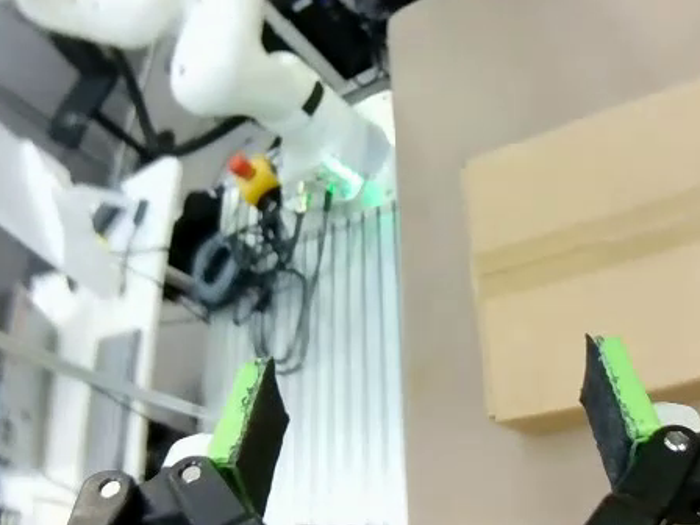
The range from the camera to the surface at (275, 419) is six inches.
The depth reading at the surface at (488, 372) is eighteen inches.
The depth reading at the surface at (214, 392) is thirty-eight inches.
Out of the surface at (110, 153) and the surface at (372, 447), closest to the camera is the surface at (372, 447).
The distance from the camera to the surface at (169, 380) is forty-five inches.
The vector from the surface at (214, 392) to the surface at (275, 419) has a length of thirty-four inches.
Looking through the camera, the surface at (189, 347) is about forty-five inches away.
